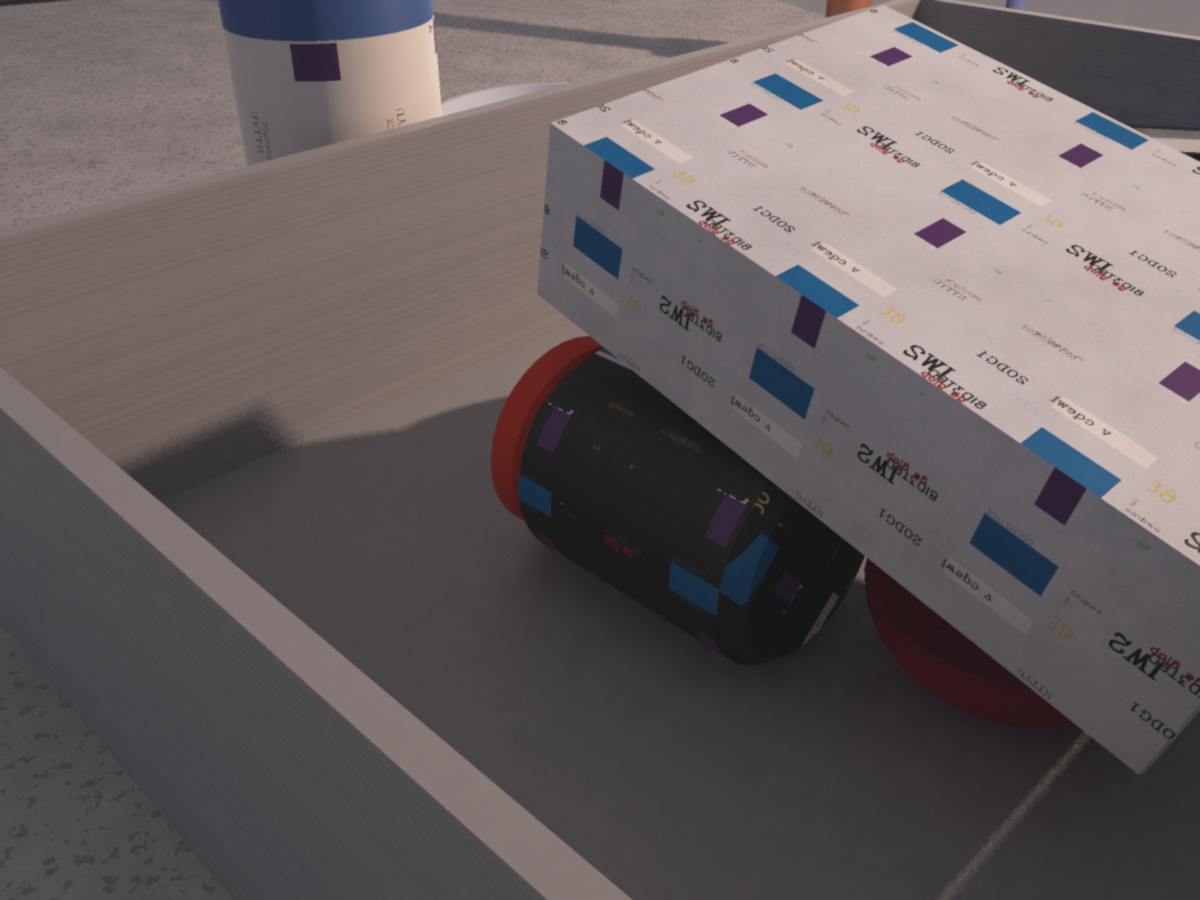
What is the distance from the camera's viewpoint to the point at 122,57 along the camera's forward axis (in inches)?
42.89

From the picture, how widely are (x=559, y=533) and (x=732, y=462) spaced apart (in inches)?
2.78

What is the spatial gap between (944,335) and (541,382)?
149 millimetres

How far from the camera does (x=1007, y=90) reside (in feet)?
1.205

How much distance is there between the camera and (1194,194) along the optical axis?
0.332m

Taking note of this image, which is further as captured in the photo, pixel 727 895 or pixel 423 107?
pixel 423 107

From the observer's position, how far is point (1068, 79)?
649mm

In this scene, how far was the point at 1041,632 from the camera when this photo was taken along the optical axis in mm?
267

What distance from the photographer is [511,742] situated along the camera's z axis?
1.107 ft

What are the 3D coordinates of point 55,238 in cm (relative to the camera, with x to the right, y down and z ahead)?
(-18.1, -7.0, 37.9)

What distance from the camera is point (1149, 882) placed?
0.967 feet

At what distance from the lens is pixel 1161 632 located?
0.792 ft

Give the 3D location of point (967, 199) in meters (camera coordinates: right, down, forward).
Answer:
(0.102, -0.070, 0.317)

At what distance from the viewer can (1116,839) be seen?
306 millimetres

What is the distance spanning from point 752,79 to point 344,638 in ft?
0.730

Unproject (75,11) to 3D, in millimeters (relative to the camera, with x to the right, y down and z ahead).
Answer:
(-589, -492, 1278)

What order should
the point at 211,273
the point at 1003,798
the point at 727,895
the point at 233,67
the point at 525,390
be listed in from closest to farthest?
the point at 727,895 → the point at 1003,798 → the point at 525,390 → the point at 211,273 → the point at 233,67

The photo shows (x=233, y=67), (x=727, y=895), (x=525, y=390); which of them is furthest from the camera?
(x=233, y=67)

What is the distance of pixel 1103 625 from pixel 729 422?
11.2 centimetres

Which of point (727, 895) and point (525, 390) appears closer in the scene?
point (727, 895)

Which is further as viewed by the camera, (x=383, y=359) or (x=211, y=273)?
(x=383, y=359)

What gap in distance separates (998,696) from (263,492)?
0.284 meters

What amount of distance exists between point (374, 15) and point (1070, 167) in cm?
27.0
